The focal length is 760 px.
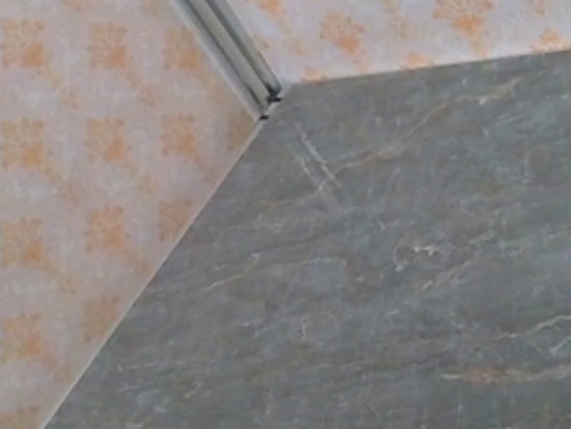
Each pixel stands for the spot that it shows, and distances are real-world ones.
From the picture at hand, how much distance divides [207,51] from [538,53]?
385 millimetres

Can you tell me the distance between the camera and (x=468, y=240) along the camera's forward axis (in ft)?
1.795

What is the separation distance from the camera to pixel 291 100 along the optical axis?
2.803 ft

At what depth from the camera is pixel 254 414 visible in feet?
1.760

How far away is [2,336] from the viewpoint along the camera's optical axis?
2.390 ft

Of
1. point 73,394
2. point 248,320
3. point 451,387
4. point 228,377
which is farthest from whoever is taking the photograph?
point 73,394

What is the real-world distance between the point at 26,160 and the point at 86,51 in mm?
131

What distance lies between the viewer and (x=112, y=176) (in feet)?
2.672

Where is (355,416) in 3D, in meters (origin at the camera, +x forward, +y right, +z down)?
(0.485, 0.045, 0.131)

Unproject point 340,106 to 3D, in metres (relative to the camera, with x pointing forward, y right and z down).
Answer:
(0.783, 0.054, -0.107)

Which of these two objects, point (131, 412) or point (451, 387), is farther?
point (131, 412)

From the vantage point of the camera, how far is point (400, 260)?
1.875 ft

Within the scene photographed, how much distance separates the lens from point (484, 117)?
64.2 centimetres

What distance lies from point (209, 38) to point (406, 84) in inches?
10.18

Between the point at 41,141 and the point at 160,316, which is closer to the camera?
the point at 160,316

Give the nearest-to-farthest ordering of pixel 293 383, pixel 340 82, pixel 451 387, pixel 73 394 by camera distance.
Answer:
1. pixel 451 387
2. pixel 293 383
3. pixel 73 394
4. pixel 340 82

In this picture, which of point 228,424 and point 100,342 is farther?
point 100,342

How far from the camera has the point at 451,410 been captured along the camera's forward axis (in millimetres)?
451

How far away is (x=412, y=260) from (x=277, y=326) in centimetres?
11.6

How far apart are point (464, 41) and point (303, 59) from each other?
8.17 inches

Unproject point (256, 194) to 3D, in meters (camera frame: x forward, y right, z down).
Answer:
(0.753, -0.029, -0.019)

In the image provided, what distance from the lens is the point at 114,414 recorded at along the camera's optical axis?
62.6cm

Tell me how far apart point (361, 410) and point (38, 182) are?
42.9 centimetres
